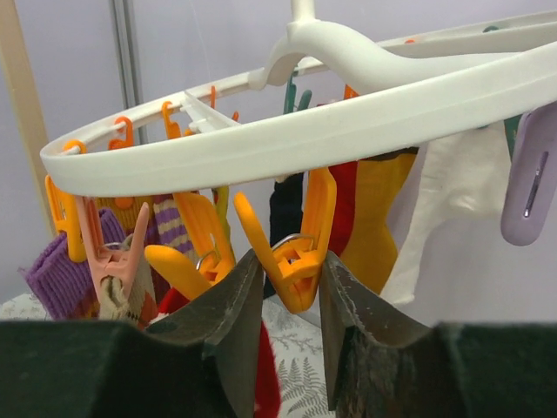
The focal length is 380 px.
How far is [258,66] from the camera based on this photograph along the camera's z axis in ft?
1.870

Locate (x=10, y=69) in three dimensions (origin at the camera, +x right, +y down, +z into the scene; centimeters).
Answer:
(-28.3, -14.7, 40.6)

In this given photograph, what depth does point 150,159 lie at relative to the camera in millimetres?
119

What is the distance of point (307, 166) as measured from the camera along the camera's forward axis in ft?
0.357

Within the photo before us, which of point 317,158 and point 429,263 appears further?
point 429,263

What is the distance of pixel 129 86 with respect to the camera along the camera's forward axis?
0.762 metres

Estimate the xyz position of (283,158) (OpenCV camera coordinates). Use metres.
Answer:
(0.001, -0.015, 0.108)

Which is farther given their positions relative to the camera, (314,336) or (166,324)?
(314,336)

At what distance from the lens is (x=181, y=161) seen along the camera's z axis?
0.379ft

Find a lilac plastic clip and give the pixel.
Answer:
[540,166]

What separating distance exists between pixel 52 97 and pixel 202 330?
0.746m

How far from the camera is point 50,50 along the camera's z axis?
2.125 ft

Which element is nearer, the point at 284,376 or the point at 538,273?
the point at 538,273

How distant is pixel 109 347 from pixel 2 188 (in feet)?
2.534

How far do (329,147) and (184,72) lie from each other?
639 millimetres

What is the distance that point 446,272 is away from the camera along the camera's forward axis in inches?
19.69

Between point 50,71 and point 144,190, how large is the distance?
26.76 inches

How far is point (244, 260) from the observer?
0.129m
